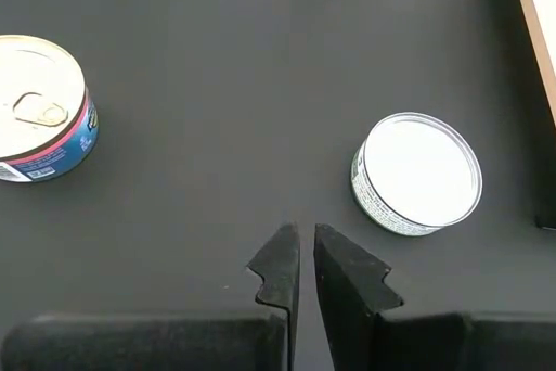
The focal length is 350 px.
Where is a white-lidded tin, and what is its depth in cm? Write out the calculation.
Position in the image: (418, 174)
Edges: (363, 141), (470, 212)
Size in the image = √((470 − 363)² + (212 − 141)²) = 128 px
Real size ≈ 8.5 cm
Depth = focal length × real size ÷ size in the image = 350 × 8.5 ÷ 128 = 23.2 cm
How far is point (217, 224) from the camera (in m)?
0.23
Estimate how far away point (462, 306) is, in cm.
23.9
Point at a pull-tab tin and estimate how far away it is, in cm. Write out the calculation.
Position in the image: (8, 105)
Edges: (11, 35), (11, 181)
Size in the image = 181 − 35 = 146 px
Real size ≈ 9.0 cm
Depth = focal length × real size ÷ size in the image = 350 × 9.0 ÷ 146 = 21.6 cm
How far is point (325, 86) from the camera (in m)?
0.30
